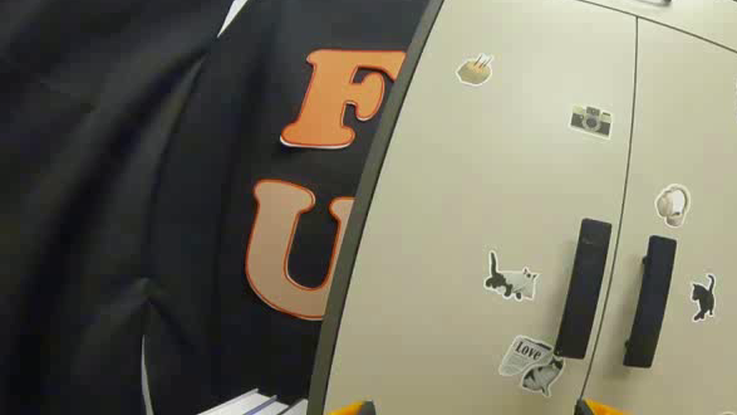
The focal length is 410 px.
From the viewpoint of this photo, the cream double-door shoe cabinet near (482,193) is 15.1 inches away.
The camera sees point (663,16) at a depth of 15.1 inches.
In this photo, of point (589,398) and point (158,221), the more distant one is point (158,221).
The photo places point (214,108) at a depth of 37.2 inches.
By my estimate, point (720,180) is 12.9 inches from the camera.
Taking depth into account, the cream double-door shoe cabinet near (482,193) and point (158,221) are 32.0 inches apart.
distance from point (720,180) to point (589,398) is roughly 12.7 inches
